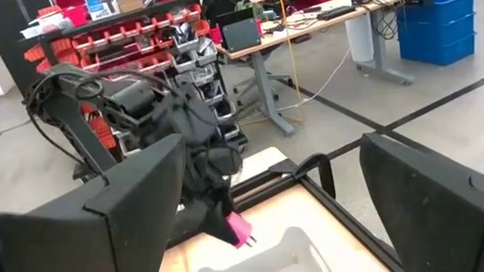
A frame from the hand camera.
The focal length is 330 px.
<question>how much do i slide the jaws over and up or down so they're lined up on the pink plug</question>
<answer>7mm left, 318mm down</answer>
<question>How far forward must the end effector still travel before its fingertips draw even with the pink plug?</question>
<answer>301mm</answer>
